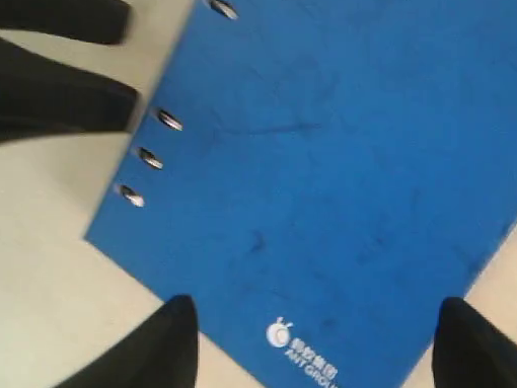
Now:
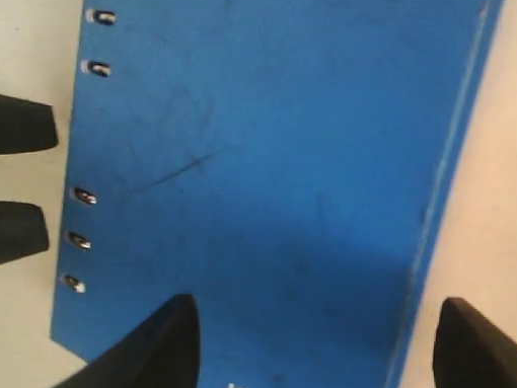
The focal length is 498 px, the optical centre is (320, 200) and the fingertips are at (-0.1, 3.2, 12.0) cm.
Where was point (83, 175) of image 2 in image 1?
[173, 99]
